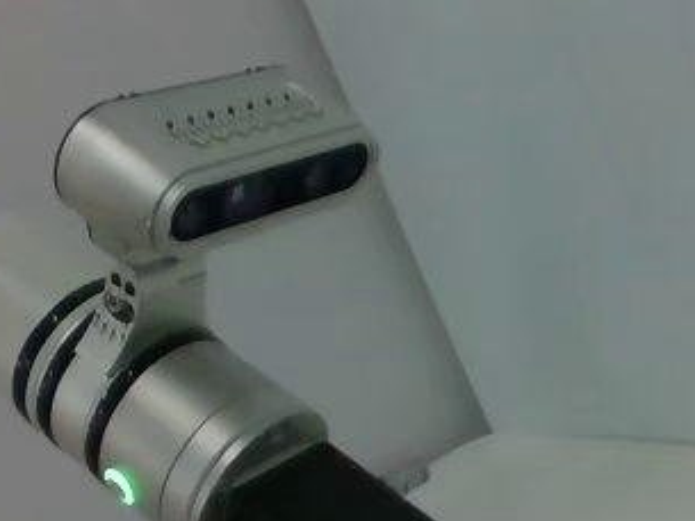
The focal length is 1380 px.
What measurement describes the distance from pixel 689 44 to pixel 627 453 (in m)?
0.27

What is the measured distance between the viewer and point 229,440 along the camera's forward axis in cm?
38.6

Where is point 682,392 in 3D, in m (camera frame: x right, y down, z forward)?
(0.189, 0.075, 0.769)

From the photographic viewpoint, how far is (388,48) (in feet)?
2.89

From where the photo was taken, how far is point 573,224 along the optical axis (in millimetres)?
792

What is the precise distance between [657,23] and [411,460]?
415 millimetres

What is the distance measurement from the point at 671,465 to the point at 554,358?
0.396ft

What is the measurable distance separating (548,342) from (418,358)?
143 mm

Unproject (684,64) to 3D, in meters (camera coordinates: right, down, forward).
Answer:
(0.163, -0.095, 0.666)

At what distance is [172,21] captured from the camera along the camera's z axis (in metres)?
0.92

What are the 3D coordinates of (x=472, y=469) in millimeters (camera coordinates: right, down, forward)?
(83, 139, 905)

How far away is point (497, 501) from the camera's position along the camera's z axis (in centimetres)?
82.8

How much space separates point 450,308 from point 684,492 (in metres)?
0.27

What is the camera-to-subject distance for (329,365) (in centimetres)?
95.7

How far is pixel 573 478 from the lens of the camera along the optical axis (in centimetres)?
81.7

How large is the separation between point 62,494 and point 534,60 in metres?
0.40

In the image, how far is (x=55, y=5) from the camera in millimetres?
885

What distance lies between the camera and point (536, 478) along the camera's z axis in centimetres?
84.1
